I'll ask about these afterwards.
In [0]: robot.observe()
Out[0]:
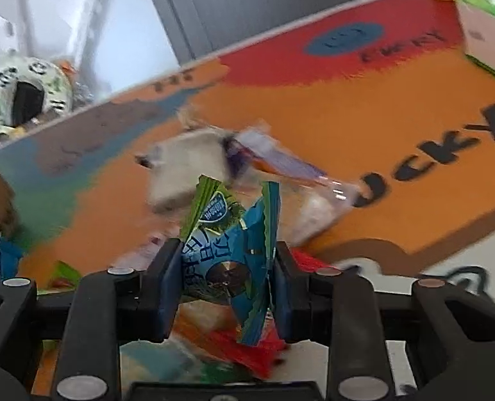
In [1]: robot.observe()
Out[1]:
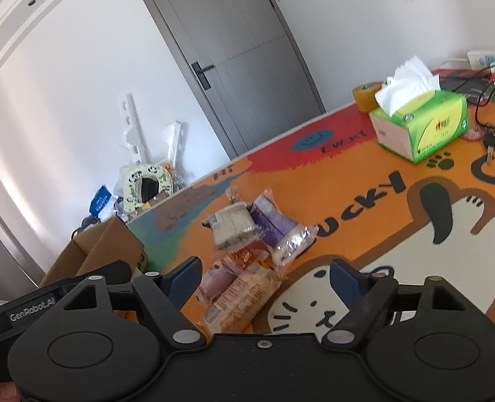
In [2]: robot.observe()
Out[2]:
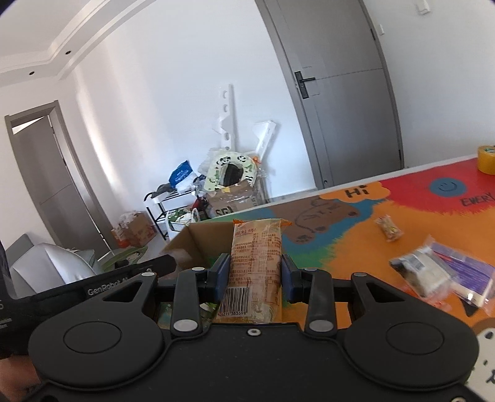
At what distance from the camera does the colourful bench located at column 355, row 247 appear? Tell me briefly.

33.8 cm from the camera.

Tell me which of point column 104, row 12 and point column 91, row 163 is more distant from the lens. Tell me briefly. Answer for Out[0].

Point column 104, row 12, I'd say.

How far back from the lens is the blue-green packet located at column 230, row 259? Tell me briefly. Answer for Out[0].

About 12.7 cm from the camera.

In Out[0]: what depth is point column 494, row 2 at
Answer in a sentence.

Its depth is about 30.2 cm.

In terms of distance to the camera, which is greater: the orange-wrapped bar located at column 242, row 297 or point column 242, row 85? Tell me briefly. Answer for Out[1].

Point column 242, row 85.

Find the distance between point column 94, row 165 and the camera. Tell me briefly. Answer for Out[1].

192.0 cm from the camera.

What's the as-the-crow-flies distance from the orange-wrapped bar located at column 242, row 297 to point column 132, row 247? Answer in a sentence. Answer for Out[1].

It's about 24.1 cm.

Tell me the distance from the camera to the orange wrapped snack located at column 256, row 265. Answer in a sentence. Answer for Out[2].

The depth is 12.9 cm.

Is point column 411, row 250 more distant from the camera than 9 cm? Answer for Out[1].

Yes.

